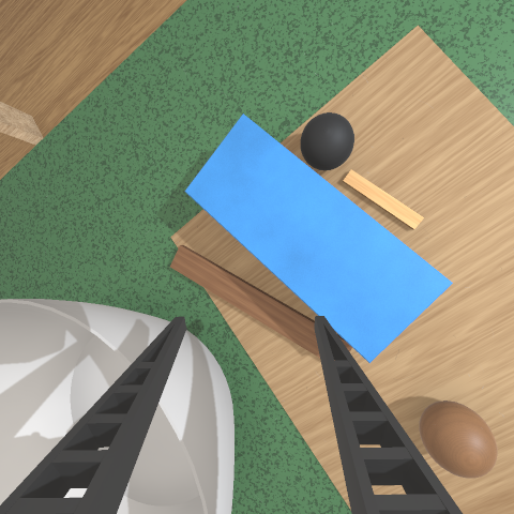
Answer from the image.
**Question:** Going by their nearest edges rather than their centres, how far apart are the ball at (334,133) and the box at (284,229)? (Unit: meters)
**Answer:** 0.007 meters.

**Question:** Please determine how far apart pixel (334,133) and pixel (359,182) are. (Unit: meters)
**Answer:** 0.047 meters.

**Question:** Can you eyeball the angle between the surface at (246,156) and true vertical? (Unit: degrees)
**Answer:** 90°.

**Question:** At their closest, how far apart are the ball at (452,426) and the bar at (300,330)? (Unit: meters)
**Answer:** 0.061 meters.

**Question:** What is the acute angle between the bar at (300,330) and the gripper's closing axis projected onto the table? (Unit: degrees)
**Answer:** 28°.

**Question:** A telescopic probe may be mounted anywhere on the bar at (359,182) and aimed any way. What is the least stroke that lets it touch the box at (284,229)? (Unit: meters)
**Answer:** 0.016 meters.

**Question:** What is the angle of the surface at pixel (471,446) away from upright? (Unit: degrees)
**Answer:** 68°.

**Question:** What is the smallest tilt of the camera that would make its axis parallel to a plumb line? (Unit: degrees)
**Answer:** 17°.

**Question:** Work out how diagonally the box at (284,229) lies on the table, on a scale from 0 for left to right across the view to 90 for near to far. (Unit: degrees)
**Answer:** 42°.

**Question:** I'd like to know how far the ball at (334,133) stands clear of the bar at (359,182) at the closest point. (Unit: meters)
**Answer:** 0.009 meters.

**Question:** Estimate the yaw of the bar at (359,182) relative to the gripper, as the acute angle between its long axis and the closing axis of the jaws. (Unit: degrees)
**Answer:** 38°.

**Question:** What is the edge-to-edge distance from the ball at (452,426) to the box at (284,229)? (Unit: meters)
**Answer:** 0.058 meters.

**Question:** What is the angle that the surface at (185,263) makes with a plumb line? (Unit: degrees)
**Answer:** 90°.

